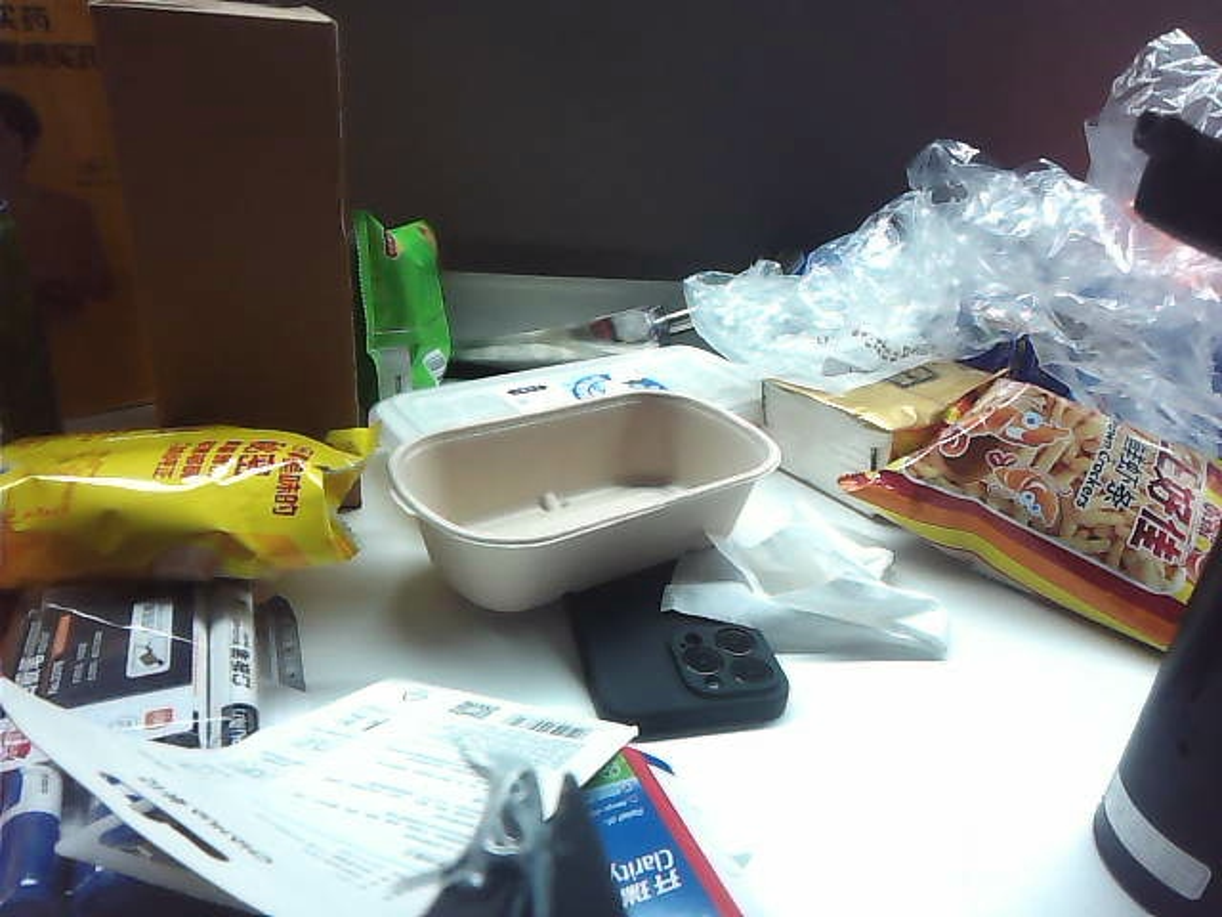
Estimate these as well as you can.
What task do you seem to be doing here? No clear task is visible, though it may involve picking up or tidying items on the cluttered table.
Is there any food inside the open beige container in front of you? No, it looks empty.
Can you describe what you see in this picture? A cluttered white table holds an empty beige container, a dark phone, colourful snack packets, a cardboard box, papers and crumpled clear plastic.
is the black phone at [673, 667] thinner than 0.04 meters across no
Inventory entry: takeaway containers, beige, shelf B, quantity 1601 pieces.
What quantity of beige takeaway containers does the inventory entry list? 1601 pieces
